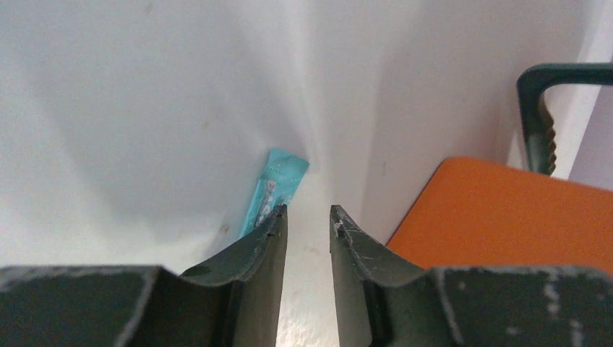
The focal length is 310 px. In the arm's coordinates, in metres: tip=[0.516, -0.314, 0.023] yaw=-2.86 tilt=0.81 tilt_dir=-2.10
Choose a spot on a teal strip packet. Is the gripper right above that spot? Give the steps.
Teal strip packet: pixel (278, 184)
Spot straight below the gripper: (294, 207)
Error right in the picture ≈ -0.010 m
Error up in the picture ≈ 0.015 m
Picture right, in the arm's axes = (cos(yaw), sin(yaw)) = (cos(-2.86), sin(-2.86)) = (-0.961, -0.278)
Picture up, in the arm's axes = (-sin(yaw), cos(yaw)) = (0.278, -0.961)
Move = error right * picture right + error up * picture up = -0.010 * (-0.961, -0.278) + 0.015 * (0.278, -0.961) = (0.014, -0.012) m
Goal = tip + move = (0.516, -0.314) + (0.014, -0.012) = (0.530, -0.326) m
Length of the move = sqrt(0.014^2 + (-0.012)^2) = 0.018 m
Lined up (within 0.02 m)? 0.018 < 0.02, so yes
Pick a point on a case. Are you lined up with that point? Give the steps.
Case: pixel (506, 210)
Spot straight below the gripper: (294, 207)
Error right in the picture ≈ 0.116 m
Error up in the picture ≈ -0.016 m
Picture right, in the arm's axes = (cos(yaw), sin(yaw)) = (cos(-2.86), sin(-2.86)) = (-0.961, -0.278)
Picture up, in the arm's axes = (-sin(yaw), cos(yaw)) = (0.278, -0.961)
Move = error right * picture right + error up * picture up = 0.116 * (-0.961, -0.278) + (-0.016) * (0.278, -0.961) = (-0.116, -0.017) m
Goal = tip + move = (0.516, -0.314) + (-0.116, -0.017) = (0.400, -0.331) m
Length of the move = sqrt((-0.116)^2 + (-0.017)^2) = 0.117 m
Lined up (within 0.02 m)? 0.117 >= 0.02, so no
